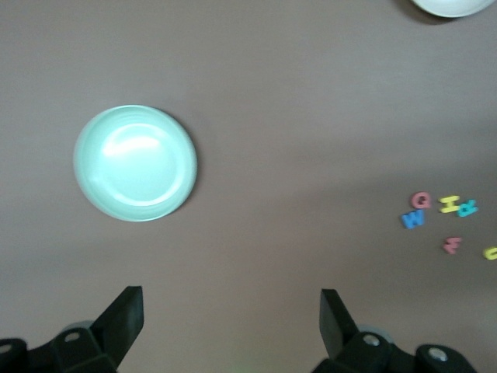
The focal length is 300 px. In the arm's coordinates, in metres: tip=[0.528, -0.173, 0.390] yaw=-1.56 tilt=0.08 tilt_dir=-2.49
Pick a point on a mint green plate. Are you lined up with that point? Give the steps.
Mint green plate: at (135, 158)
Where the gripper would land: (234, 191)
Error right in the picture ~ -0.173 m
Error up in the picture ~ 0.064 m
Picture right, in the arm's axes = (cos(yaw), sin(yaw)) = (cos(-1.56), sin(-1.56)) = (0.011, -1.000)
Picture up, in the arm's axes = (-sin(yaw), cos(yaw)) = (1.000, 0.011)
Move = error right * picture right + error up * picture up = -0.173 * (0.011, -1.000) + 0.064 * (1.000, 0.011) = (0.062, 0.174) m
Target = tip + move = (0.528, -0.173) + (0.062, 0.174) = (0.590, 0.001) m
Length of the move = sqrt(0.062**2 + 0.174**2) = 0.185 m
Lined up (within 0.02 m)? 0.185 >= 0.02, so no
